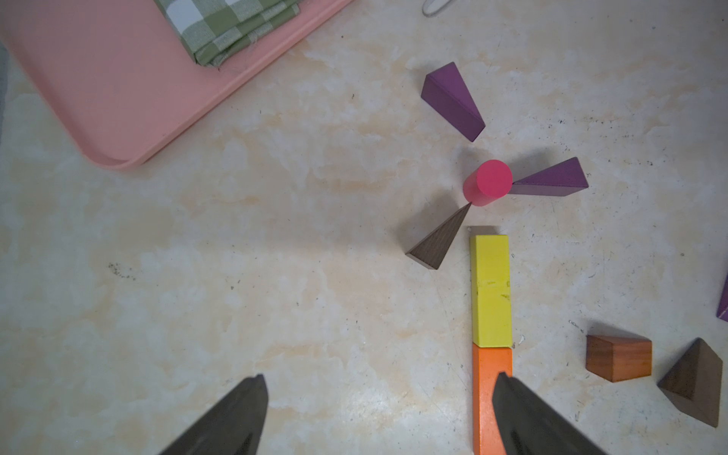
A horizontal line sweeps down the photo from the top edge. Which of the purple block at 446,93 or the yellow wooden bar at 489,258 does it touch first?
The purple block
A scanner reads this picture one horizontal line at a time, beginning with the bottom line. Which of the purple block at 446,93 or the yellow wooden bar at 489,258 does it reach first?
The yellow wooden bar
Where, right or left, would the orange bar at 491,359 be in a top-bottom flipped copy of the picture?
Right
